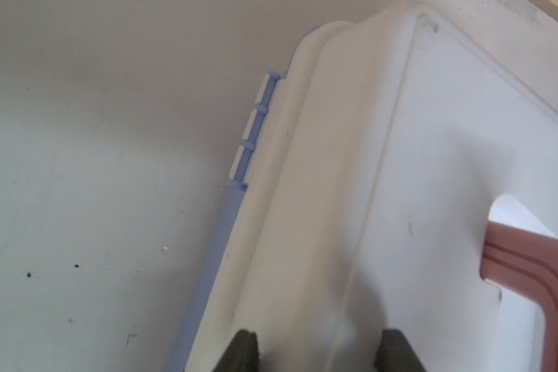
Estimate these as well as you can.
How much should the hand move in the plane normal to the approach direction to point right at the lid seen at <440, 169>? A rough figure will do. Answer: Move 4 cm to the right and 4 cm up.
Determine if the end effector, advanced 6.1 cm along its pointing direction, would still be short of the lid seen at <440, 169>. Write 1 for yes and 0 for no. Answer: 0
